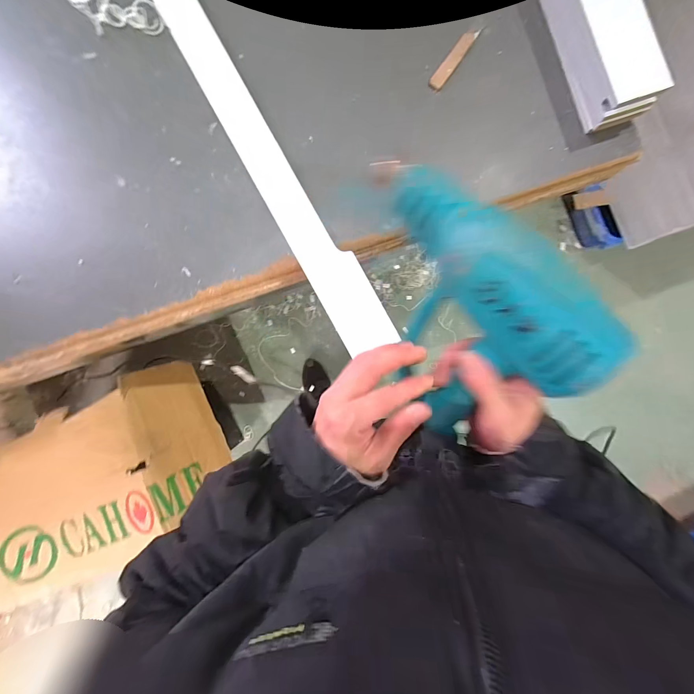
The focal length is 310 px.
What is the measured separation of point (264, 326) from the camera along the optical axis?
1.25 m

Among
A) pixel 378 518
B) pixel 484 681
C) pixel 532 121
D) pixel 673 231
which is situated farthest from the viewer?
pixel 673 231

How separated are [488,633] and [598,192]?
1.38m

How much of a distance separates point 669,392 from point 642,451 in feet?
0.91

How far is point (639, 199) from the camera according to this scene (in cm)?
101.0

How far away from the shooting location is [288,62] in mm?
557

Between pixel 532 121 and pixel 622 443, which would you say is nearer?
pixel 532 121

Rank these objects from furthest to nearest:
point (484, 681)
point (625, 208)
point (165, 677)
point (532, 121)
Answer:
point (625, 208), point (532, 121), point (165, 677), point (484, 681)

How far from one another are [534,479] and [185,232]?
57.3 centimetres

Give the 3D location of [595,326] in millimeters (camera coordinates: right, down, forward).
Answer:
(165, -13, 207)

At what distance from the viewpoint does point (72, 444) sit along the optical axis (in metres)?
0.70

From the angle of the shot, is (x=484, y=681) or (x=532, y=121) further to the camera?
(x=532, y=121)

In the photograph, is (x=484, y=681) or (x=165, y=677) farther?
(x=165, y=677)

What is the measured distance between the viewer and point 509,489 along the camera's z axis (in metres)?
0.27

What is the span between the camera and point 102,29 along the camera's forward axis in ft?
1.67

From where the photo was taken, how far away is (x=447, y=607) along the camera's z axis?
0.501 ft

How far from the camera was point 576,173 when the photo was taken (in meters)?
0.50

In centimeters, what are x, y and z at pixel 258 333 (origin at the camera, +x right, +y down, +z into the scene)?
(-35.3, -5.6, 124.5)

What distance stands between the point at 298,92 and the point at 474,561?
0.74 metres

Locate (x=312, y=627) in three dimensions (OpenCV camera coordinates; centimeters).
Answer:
(-1.8, 14.2, 15.8)

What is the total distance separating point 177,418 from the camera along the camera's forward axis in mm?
760

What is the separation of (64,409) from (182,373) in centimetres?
26.6

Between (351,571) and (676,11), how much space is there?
141.2cm
